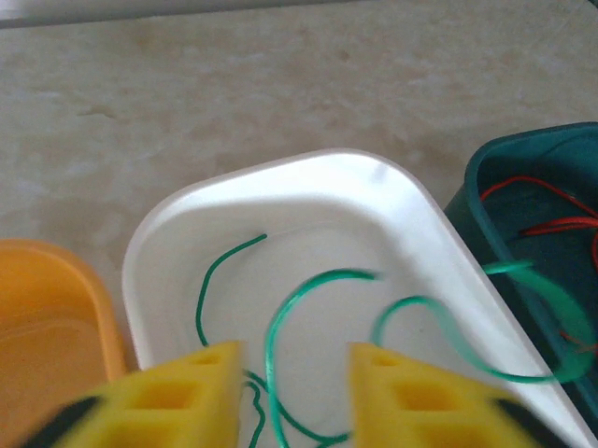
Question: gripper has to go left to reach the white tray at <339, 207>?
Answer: Nope.

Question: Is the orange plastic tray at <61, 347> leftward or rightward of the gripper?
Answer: Left!

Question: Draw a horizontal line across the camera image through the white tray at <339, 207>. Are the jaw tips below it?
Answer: Yep.

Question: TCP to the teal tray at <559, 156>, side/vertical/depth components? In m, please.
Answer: Travel 0.19 m to the right, 0.00 m up and 0.19 m forward.

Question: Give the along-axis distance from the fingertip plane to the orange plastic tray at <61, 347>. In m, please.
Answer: 0.08 m ahead.

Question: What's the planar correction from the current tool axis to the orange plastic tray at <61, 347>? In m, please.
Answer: Aligning the claw with the orange plastic tray at <61, 347> in gripper coordinates takes 0.13 m to the left and 0.07 m down.

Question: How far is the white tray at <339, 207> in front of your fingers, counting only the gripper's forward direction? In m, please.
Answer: Still 0.15 m.

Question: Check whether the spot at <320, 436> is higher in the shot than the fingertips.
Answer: Nope.

